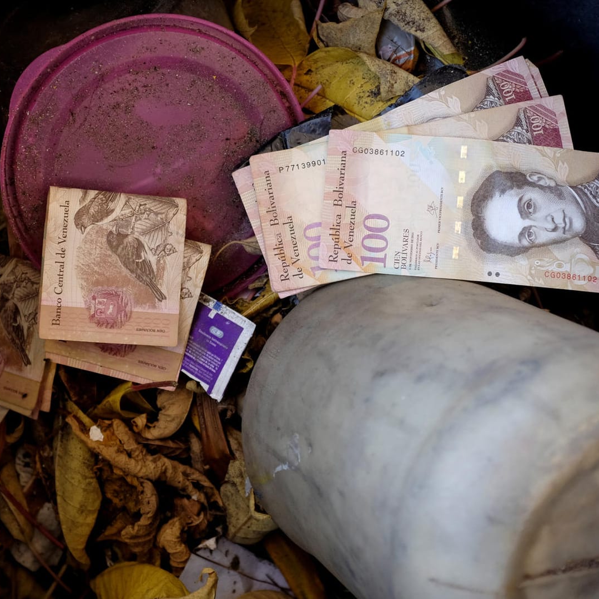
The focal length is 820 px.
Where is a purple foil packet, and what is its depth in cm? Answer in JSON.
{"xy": [215, 345], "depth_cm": 43.4}
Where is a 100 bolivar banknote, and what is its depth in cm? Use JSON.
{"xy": [307, 182], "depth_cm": 40.8}
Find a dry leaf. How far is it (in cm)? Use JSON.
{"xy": [75, 492], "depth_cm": 44.9}
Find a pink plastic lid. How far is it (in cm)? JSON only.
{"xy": [145, 125], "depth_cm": 41.2}
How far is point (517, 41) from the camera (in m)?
0.468
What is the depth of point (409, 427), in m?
0.300
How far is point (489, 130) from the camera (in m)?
0.408
